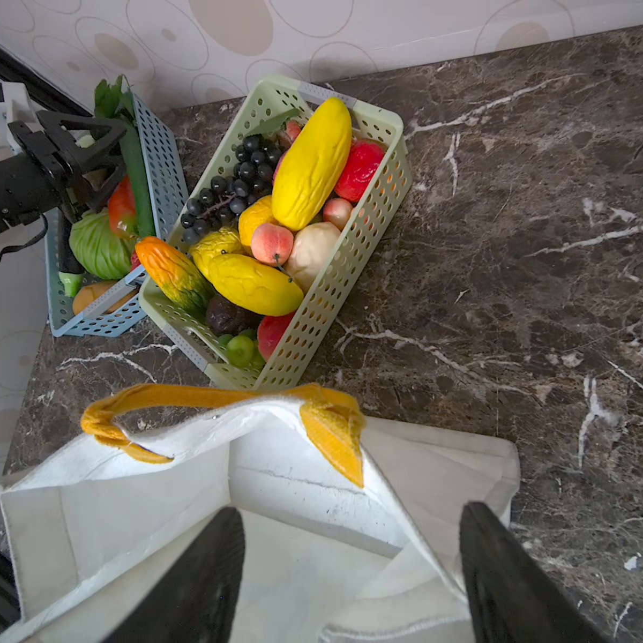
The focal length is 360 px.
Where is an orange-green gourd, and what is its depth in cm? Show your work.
Location: (172, 272)
Edge pixels: (159, 287), (191, 260)
Span in pixels = sqrt((191 - 159)**2 + (287 - 260)**2) = 42 px
True span ~ 4.4 cm
Depth = focal length * true span / span in pixels = 360 * 4.4 / 42 = 37.7 cm
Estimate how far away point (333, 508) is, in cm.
36.3
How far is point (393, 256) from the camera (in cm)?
40.1
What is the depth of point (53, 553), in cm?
23.0
